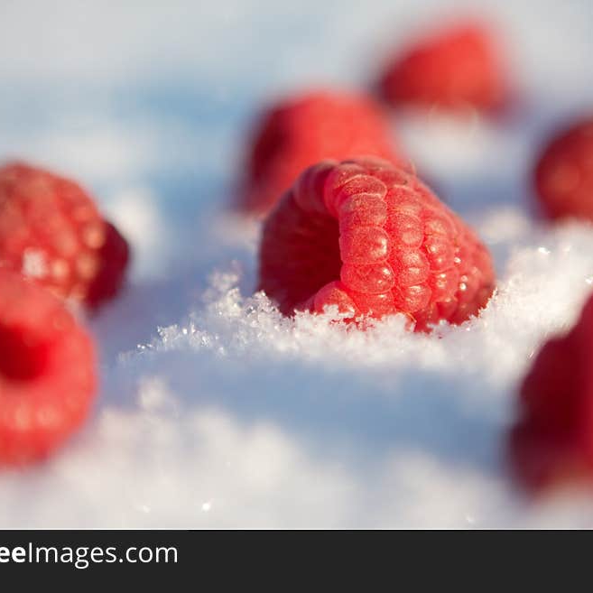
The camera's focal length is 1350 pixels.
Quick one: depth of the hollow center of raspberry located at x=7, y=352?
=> Around 0.11 meters
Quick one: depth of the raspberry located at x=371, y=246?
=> Around 0.12 meters
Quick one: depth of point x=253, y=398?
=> Around 0.12 meters
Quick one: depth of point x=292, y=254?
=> Around 0.13 meters
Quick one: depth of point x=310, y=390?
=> Around 0.12 meters
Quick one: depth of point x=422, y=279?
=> Around 0.12 meters
